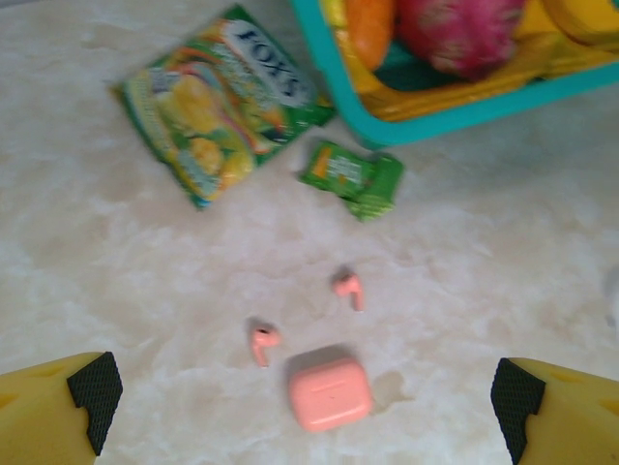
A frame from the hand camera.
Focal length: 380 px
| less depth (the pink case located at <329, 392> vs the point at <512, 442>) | the point at <512, 442> |
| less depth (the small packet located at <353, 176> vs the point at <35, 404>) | the point at <35, 404> |
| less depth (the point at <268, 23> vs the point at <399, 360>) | the point at <399, 360> |
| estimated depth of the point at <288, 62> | 33.0 centimetres |
